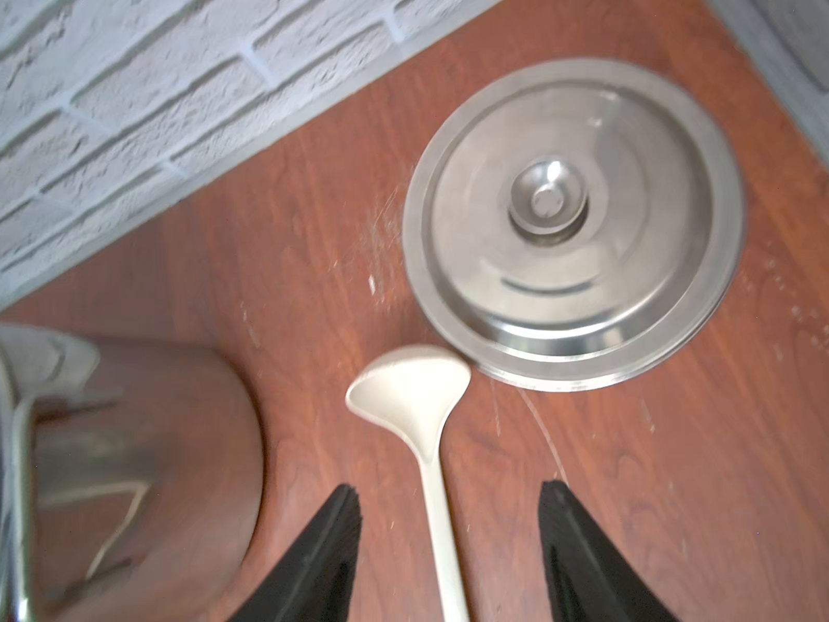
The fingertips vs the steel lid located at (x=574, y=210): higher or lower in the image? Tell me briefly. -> In the image, the fingertips appear lower than the steel lid located at (x=574, y=210).
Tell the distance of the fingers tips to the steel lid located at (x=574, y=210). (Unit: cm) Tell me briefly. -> Approximately 21.5 cm.
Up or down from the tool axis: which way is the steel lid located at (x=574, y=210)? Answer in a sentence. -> It's up.
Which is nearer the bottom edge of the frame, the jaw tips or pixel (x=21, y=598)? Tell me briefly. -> Pixel (x=21, y=598) is closer to the bottom edge than the jaw tips.
